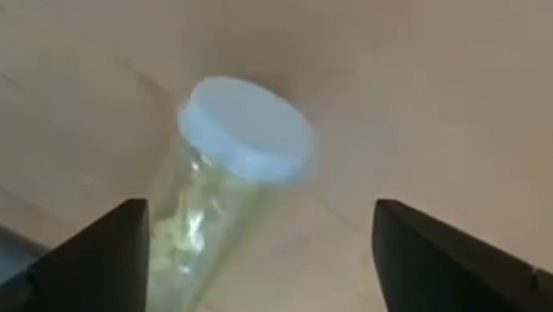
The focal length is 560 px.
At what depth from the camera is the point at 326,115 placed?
0.133 meters

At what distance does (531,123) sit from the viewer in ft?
0.465

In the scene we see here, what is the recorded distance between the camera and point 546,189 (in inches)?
6.08

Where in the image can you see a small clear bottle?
(219, 191)

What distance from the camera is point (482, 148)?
0.144 meters

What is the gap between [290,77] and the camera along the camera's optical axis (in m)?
0.126

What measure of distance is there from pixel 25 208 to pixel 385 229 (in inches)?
3.51

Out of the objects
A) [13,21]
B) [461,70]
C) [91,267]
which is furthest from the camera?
[461,70]

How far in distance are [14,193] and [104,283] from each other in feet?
0.240

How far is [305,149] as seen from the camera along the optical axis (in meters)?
0.132

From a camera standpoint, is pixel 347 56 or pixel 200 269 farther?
pixel 200 269

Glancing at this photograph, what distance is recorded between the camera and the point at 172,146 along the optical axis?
132 mm

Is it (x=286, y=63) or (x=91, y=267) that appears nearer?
(x=91, y=267)

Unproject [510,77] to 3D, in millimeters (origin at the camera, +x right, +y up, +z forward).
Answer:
(53, 18, 134)

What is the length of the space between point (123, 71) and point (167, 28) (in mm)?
14

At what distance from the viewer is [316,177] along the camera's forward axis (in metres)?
0.143

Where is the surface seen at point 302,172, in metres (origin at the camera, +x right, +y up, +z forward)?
(0.006, -0.004, 0.141)

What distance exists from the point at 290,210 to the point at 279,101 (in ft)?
0.109
